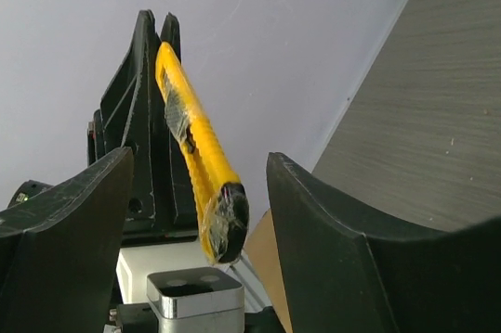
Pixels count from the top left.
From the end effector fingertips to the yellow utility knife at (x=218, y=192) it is 2 cm.
